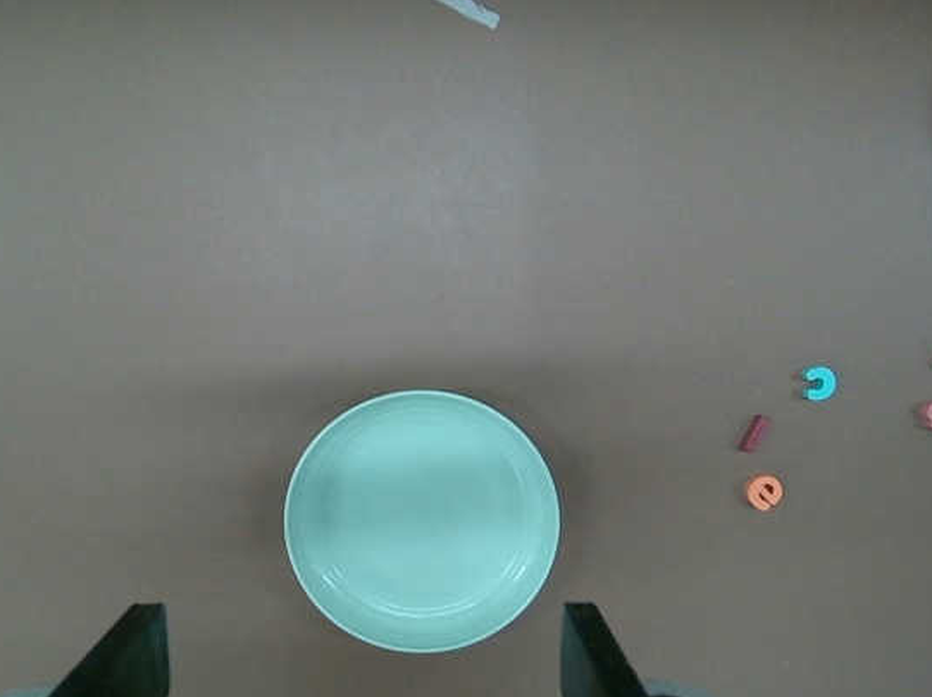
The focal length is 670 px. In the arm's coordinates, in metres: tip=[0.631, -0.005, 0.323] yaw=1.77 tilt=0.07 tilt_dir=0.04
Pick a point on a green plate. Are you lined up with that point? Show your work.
Green plate: pixel (424, 511)
Going straight down, the gripper lands at: (399, 379)
Gap right in the picture ≈ 0.017 m
Gap up in the picture ≈ -0.099 m
Picture right, in the arm's axes = (cos(yaw), sin(yaw)) = (cos(1.77), sin(1.77)) = (-0.198, 0.980)
Picture up, in the arm's axes = (-sin(yaw), cos(yaw)) = (-0.980, -0.198)
Move = gap right × picture right + gap up × picture up = 0.017 × (-0.198, 0.980) + (-0.099) × (-0.980, -0.198) = (0.094, 0.036) m
Goal = tip + move = (0.631, -0.005) + (0.094, 0.036) = (0.725, 0.031) m
Distance to move = √(0.094² + 0.036²) = 0.101 m
Lined up (within 0.02 m)? 0.101 ≥ 0.02, so no
